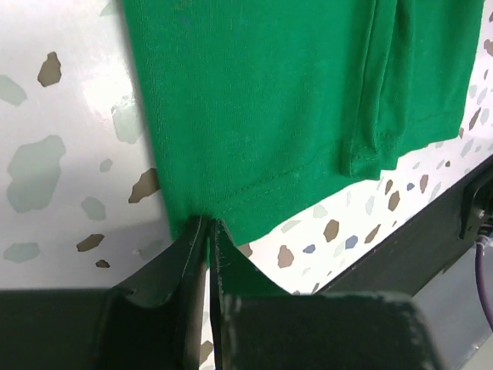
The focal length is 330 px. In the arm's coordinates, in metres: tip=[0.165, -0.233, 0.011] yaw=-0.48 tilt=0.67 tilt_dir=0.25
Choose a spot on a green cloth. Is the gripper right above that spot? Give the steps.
Green cloth: at (291, 76)
Where the gripper would land: (202, 217)
Error right in the image ≈ 0.048 m
Error up in the image ≈ 0.060 m
Image right, in the arm's axes = (cos(yaw), sin(yaw)) = (cos(-0.48), sin(-0.48)) = (0.887, -0.462)
Image up, in the arm's axes = (-sin(yaw), cos(yaw)) = (0.462, 0.887)
Move = error right · image right + error up · image up = 0.048 · (0.887, -0.462) + 0.060 · (0.462, 0.887) = (0.070, 0.031) m
New position = tip + move = (0.165, -0.233) + (0.070, 0.031) = (0.235, -0.202) m
Length of the move = √(0.070² + 0.031²) = 0.077 m
Lined up (within 0.02 m)? 0.077 ≥ 0.02, so no
